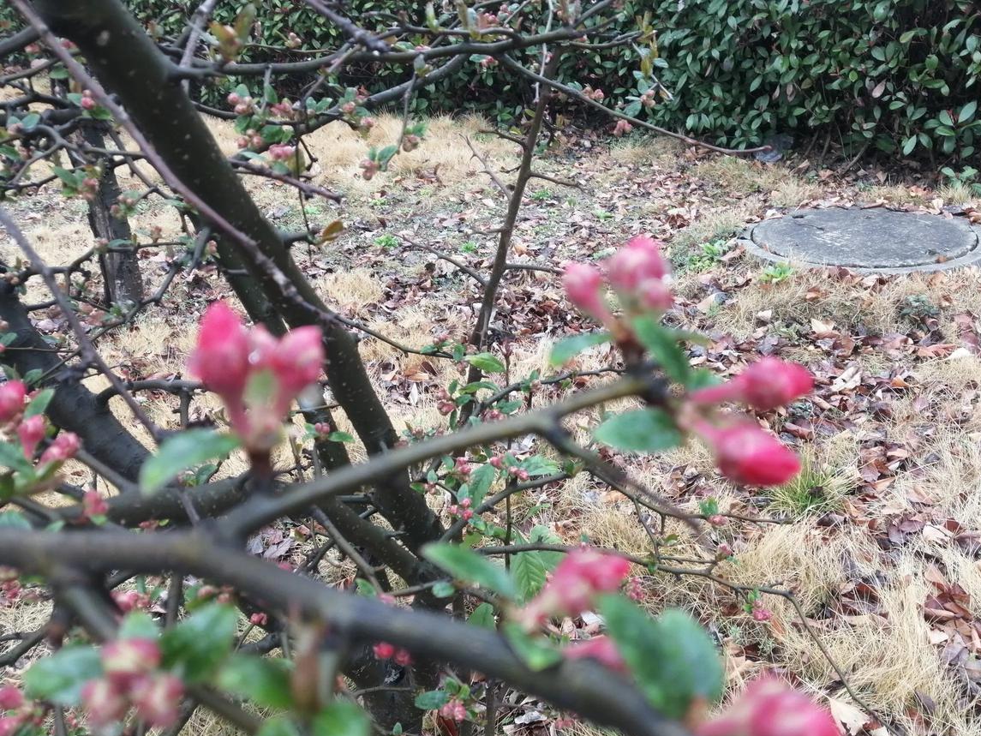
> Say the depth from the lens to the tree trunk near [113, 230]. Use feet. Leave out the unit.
7.5
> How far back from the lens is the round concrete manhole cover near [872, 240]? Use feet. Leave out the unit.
9.3
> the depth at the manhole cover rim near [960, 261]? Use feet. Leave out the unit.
8.5
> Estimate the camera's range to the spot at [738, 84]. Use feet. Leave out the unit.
12.6
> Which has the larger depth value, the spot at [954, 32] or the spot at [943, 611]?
spot at [954, 32]
